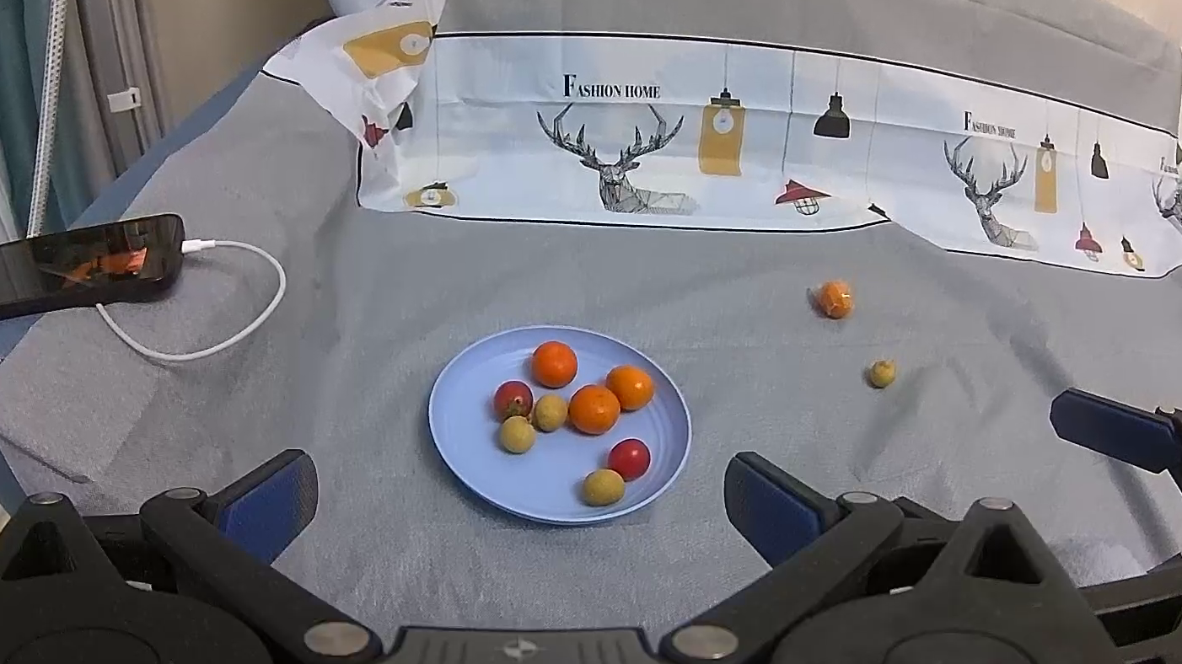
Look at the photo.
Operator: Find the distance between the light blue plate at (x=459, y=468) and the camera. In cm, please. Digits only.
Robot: 44
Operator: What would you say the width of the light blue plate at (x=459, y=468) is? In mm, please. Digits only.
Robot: 197
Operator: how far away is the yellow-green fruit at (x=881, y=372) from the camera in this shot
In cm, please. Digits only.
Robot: 53
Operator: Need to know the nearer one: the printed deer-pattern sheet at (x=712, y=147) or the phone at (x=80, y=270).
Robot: phone
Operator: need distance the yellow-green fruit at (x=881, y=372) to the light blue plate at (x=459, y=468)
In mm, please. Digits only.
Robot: 397
